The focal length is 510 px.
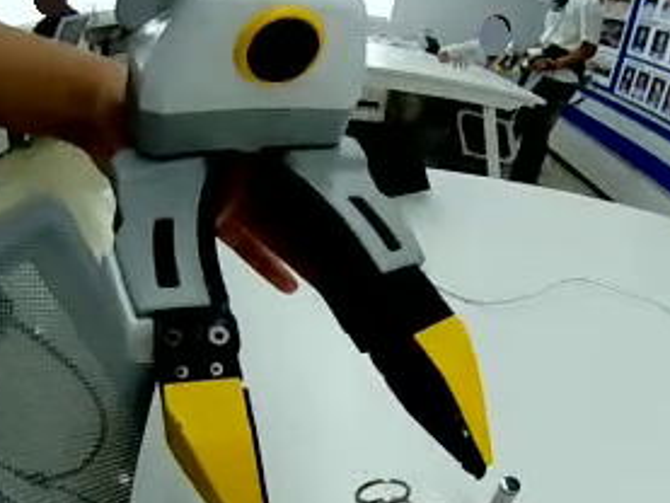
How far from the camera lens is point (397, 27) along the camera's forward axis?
14.419ft

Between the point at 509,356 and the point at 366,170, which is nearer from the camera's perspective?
the point at 366,170

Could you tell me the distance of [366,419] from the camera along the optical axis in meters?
0.351

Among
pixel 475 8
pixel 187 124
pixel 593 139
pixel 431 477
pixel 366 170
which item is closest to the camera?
pixel 187 124

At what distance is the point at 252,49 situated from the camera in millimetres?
141

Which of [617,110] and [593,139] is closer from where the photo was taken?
[617,110]

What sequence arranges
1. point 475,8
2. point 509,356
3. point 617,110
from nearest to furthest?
point 509,356, point 617,110, point 475,8

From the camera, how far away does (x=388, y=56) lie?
259.2 cm

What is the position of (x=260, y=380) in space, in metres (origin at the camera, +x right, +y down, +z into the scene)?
(-0.058, 0.097, 0.378)

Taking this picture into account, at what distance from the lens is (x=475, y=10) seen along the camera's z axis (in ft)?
13.980

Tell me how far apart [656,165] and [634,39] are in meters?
1.039

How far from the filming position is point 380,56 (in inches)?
100.52

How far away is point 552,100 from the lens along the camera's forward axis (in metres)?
2.348

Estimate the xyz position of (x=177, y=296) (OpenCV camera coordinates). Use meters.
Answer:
(-0.044, 0.011, 0.138)

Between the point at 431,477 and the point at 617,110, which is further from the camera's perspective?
the point at 617,110

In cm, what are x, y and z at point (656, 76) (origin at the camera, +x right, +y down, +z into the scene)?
(207.0, -132.5, 282.9)

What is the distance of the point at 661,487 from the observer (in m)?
0.306

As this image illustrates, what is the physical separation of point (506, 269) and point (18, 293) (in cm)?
50.7

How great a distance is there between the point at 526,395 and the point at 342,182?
0.296 meters

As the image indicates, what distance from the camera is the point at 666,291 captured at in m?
0.612

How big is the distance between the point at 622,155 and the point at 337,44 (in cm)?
378.1

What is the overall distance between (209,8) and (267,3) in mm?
16

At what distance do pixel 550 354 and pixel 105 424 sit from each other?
0.392 meters
